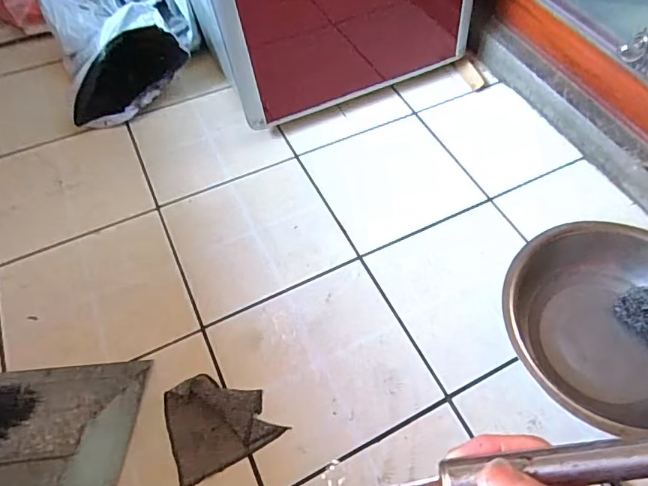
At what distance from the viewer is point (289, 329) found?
2.722 ft

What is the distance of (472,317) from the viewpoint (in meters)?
0.803

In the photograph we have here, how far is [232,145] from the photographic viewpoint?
1092mm

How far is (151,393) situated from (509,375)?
1.825 feet

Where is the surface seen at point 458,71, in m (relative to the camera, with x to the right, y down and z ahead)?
(0.326, -0.414, 1.151)

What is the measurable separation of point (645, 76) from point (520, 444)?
3.013 ft

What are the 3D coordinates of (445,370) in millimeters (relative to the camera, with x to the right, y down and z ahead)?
(196, 206, 766)

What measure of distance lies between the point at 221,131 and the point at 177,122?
0.362 feet

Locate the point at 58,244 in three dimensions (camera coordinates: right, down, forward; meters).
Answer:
(-0.488, 0.004, 0.984)

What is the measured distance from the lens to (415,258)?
0.906 metres

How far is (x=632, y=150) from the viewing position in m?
0.903

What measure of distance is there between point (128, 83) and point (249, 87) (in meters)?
0.334

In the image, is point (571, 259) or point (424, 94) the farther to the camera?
point (424, 94)

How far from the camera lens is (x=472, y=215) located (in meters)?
0.956

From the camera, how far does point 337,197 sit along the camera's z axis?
1.001m

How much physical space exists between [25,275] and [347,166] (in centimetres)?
62.3

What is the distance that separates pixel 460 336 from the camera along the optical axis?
31.03 inches

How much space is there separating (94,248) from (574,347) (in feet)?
2.863

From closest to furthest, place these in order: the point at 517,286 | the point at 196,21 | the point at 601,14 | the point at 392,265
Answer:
the point at 517,286 → the point at 392,265 → the point at 601,14 → the point at 196,21

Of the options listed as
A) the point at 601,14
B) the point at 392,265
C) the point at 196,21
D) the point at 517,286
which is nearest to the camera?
the point at 517,286

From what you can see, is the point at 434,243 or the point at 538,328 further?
the point at 434,243

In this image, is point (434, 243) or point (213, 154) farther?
point (213, 154)

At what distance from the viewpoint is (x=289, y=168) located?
3.429 ft
